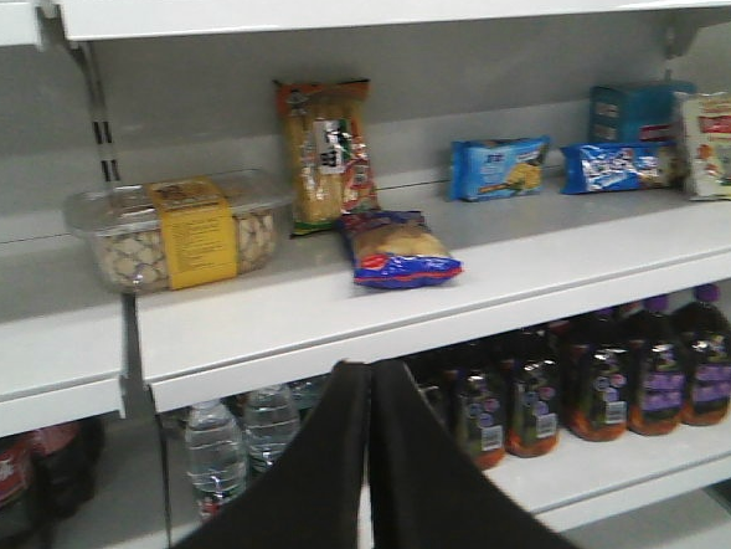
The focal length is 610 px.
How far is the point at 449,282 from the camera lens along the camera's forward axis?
26.83 inches

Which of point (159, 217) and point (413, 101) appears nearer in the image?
point (159, 217)

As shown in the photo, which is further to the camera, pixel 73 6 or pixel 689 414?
pixel 689 414

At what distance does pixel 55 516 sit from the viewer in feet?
2.34

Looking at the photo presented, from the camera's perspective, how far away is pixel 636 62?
103.3cm

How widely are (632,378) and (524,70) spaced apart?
49.6 centimetres

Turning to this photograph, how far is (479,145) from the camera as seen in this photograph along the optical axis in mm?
887

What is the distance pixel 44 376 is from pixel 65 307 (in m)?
0.14

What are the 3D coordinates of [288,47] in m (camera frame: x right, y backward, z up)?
(-0.104, -0.826, 0.308)

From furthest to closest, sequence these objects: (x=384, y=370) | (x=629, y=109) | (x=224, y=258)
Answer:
(x=629, y=109) → (x=224, y=258) → (x=384, y=370)

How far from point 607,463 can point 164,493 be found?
589 mm

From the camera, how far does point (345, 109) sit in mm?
831

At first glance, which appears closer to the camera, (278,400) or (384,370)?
(384,370)

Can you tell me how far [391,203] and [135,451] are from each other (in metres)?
0.51

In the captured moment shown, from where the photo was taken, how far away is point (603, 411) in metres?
0.86

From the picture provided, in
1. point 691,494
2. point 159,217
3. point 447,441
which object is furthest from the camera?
point 691,494

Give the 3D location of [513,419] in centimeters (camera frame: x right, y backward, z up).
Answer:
(19.9, -83.3, -19.4)

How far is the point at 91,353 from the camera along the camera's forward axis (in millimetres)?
577

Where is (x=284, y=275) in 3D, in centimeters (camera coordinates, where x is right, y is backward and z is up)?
(-9.3, -71.3, -0.1)

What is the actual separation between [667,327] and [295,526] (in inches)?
36.36

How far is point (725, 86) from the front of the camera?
1071mm

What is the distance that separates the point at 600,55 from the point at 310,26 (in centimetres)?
71.6

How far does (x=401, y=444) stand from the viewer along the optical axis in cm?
8.7
